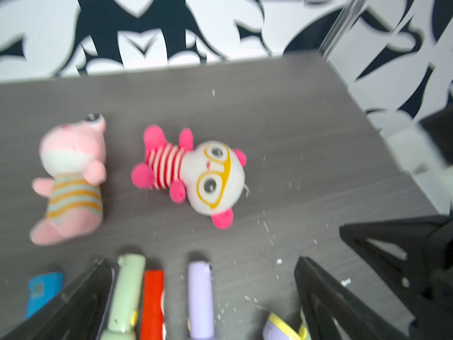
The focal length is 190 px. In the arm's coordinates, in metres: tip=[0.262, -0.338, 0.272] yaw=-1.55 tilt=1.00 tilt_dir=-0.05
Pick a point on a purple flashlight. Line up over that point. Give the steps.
Purple flashlight: at (199, 274)
Where the gripper would land: (183, 277)
Offset right in the image ≈ 0.023 m
Offset up in the image ≈ 0.004 m
Image right, in the arm's axes = (cos(yaw), sin(yaw)) = (cos(-1.55), sin(-1.55)) = (0.021, -1.000)
Image up, in the arm's axes = (-sin(yaw), cos(yaw)) = (1.000, 0.021)
Move = offset right × image right + offset up × image up = 0.023 × (0.021, -1.000) + 0.004 × (1.000, 0.021) = (0.004, -0.023) m
New position = tip + move = (0.262, -0.338) + (0.004, -0.023) = (0.266, -0.361) m
Length of the move = √(0.004² + (-0.023)²) = 0.023 m
Already lined up (within 0.02 m)? 0.023 ≥ 0.02, so no
